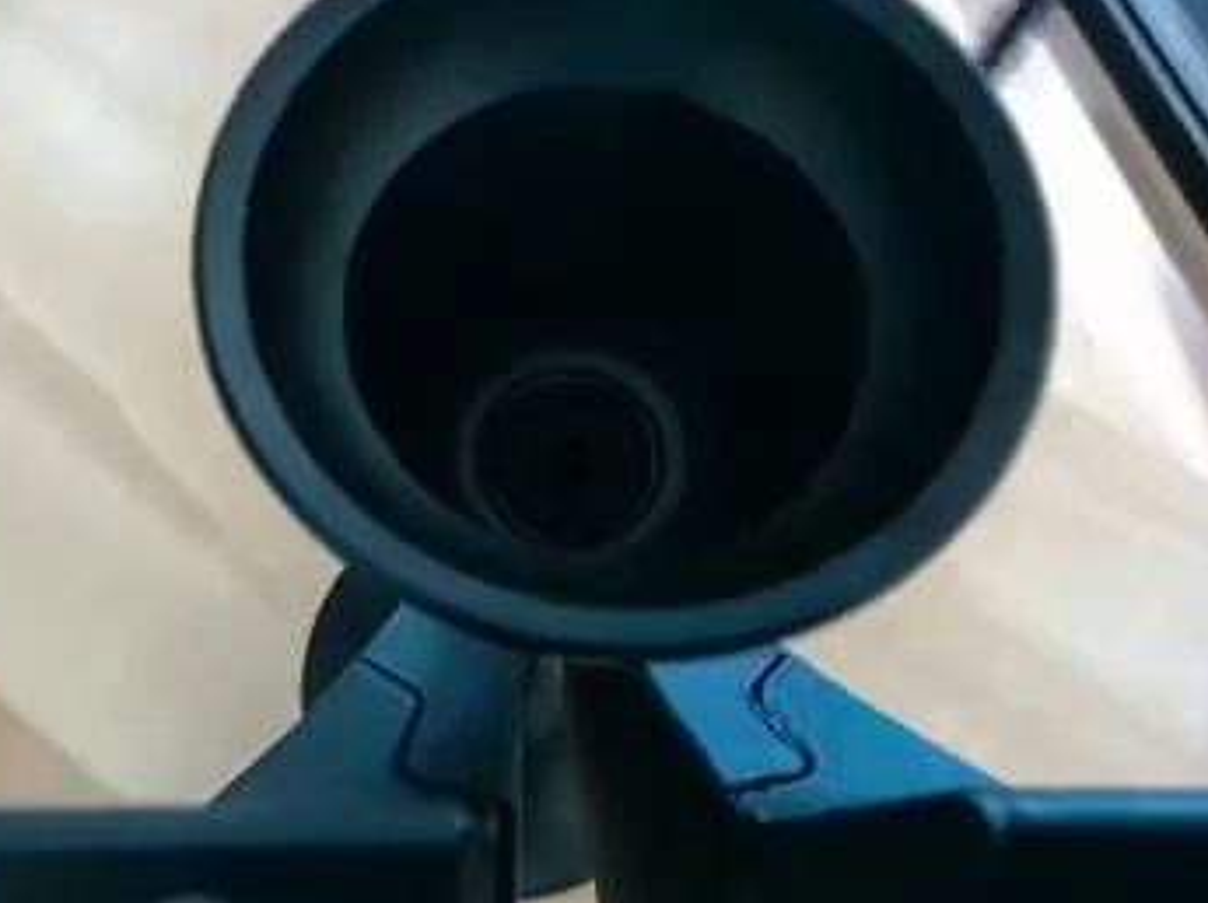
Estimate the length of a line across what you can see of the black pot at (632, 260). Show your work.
Physical size ≈ 4.9 cm
Edges: (197, 274), (1048, 274)
Size in the image = 1048 - 197 = 851 px
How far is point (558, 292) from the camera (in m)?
0.11
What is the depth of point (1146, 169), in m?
0.49
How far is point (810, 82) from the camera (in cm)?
7.9
